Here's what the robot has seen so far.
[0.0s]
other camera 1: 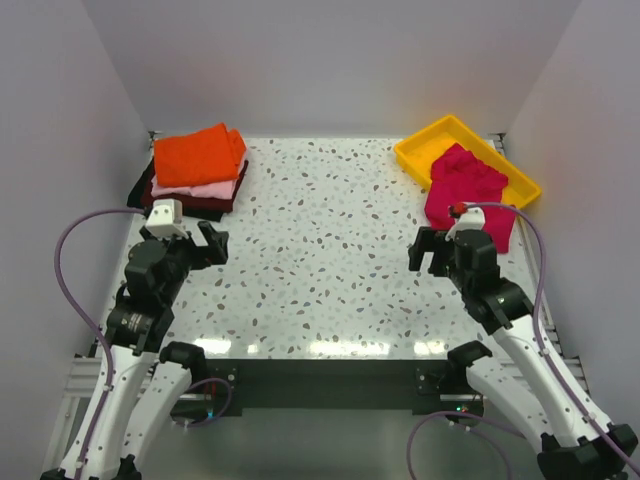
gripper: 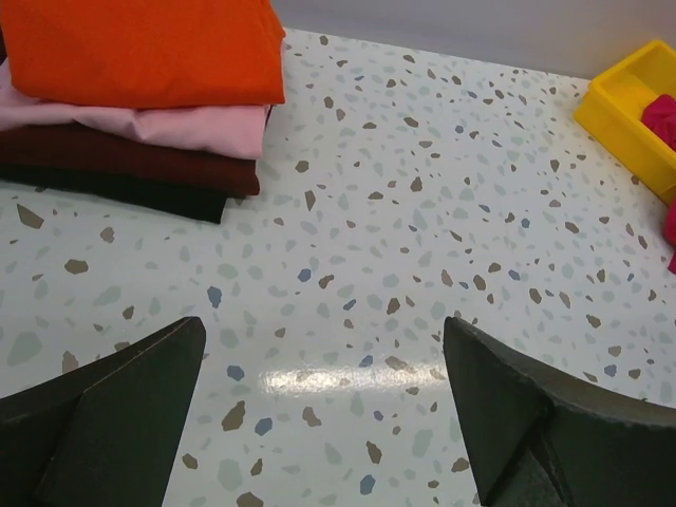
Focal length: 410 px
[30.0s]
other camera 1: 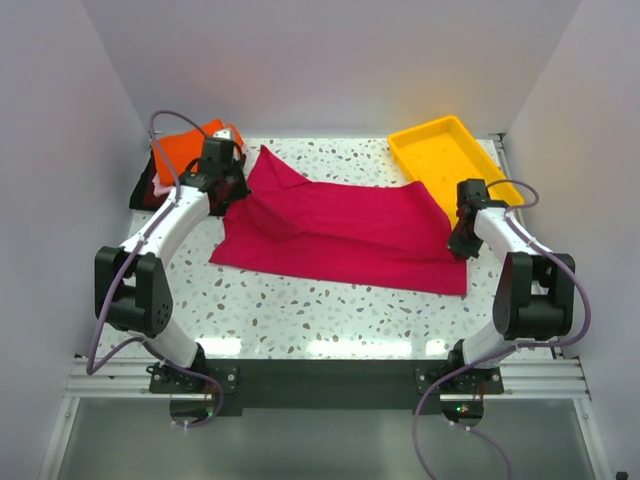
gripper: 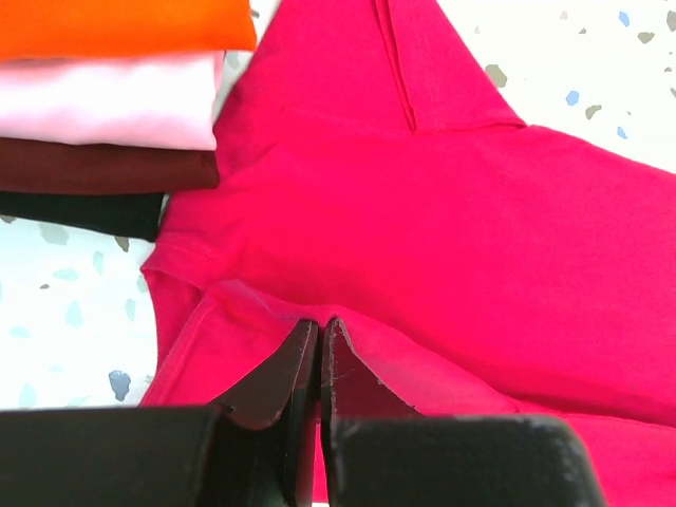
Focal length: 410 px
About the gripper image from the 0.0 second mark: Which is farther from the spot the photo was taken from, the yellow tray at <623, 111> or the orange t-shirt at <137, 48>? the yellow tray
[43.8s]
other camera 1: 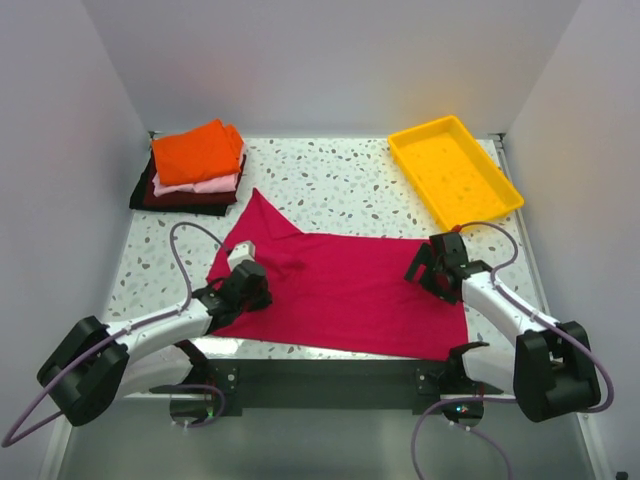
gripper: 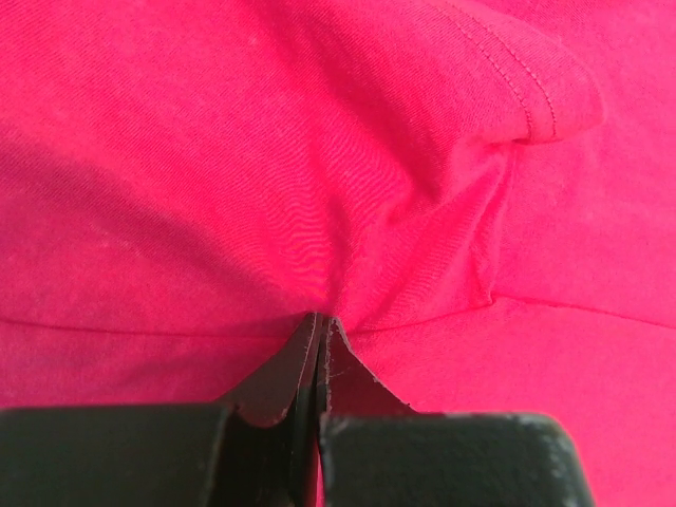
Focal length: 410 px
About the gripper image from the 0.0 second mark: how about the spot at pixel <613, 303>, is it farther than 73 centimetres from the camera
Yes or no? no
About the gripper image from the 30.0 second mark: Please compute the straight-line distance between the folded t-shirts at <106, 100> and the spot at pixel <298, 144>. about 11.7 centimetres
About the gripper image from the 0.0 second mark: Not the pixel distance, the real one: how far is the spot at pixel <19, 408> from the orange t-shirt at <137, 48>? about 36.7 centimetres
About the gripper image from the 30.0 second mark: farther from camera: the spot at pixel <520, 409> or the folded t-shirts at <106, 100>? the spot at pixel <520, 409>
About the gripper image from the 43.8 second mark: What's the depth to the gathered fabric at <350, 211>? about 14.4 centimetres
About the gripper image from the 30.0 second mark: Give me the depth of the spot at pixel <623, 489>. about 33.5 centimetres
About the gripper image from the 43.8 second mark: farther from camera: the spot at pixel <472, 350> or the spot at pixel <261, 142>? the spot at pixel <472, 350>
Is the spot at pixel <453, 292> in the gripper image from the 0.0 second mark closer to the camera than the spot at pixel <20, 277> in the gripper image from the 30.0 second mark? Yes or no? no
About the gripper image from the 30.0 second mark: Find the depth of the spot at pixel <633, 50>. about 33.7 centimetres
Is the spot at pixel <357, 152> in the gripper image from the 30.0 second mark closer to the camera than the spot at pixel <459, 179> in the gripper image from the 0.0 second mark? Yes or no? yes
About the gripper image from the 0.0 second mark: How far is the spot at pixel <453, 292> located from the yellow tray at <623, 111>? about 38.4 centimetres
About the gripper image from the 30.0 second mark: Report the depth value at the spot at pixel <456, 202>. about 30.4 centimetres
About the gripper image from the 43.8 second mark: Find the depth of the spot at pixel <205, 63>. about 12.9 centimetres
